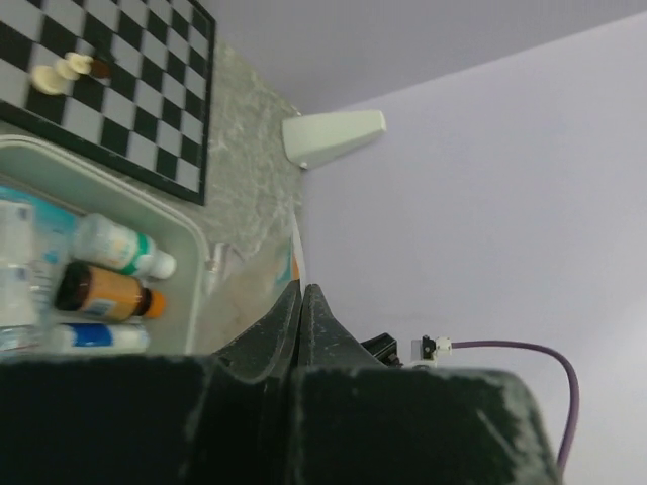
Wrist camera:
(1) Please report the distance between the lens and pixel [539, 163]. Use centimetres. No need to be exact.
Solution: about 68 cm
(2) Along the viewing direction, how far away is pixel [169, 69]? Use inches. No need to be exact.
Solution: about 20 in
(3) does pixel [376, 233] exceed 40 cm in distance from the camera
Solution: yes
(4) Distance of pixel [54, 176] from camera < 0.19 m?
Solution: no
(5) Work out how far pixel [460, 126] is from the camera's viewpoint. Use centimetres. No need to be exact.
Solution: about 75 cm
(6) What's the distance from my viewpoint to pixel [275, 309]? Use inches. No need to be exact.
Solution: about 4 in
